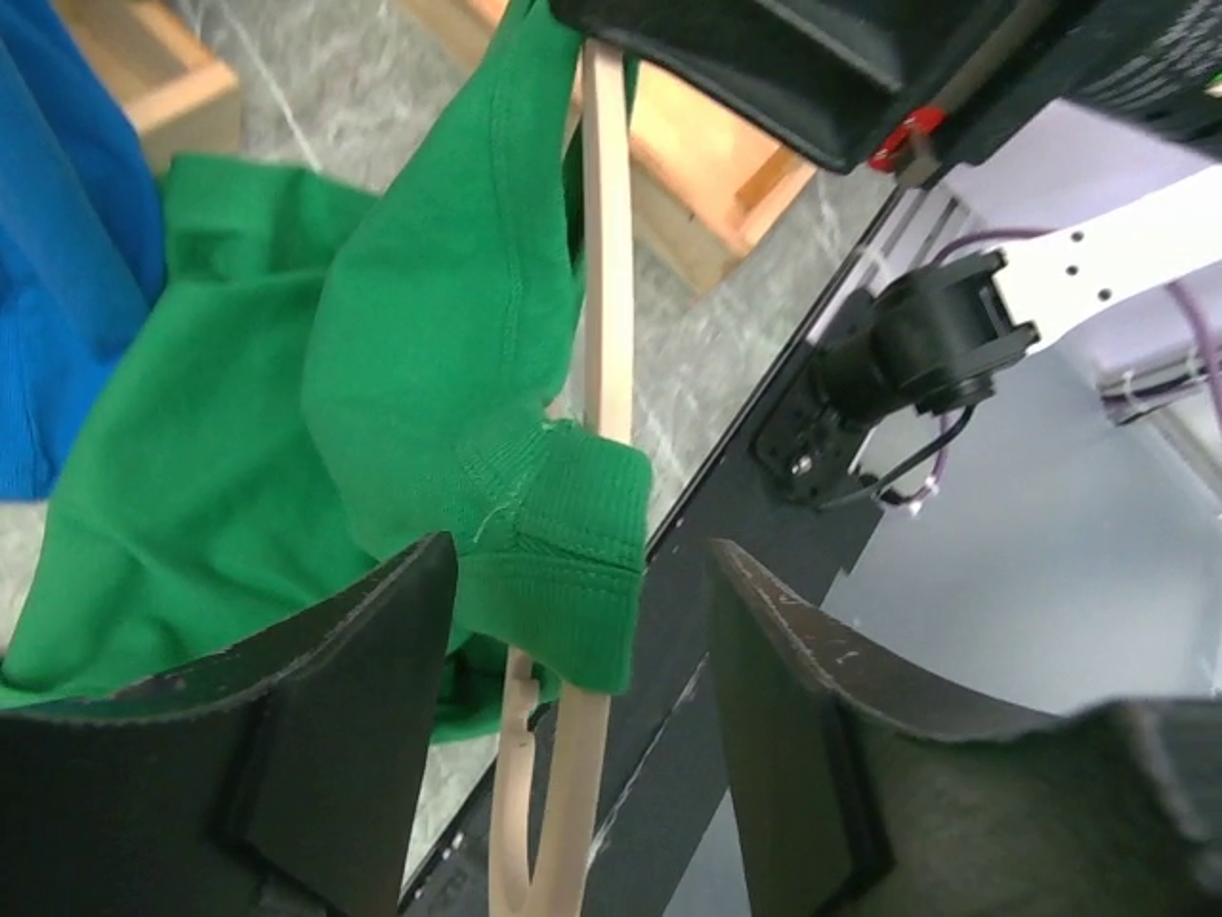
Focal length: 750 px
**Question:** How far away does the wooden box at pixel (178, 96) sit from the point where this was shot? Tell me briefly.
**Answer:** Depth: 35.7 cm.

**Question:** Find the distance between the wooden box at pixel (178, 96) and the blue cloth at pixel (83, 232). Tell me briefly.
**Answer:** My estimate is 11.5 cm.

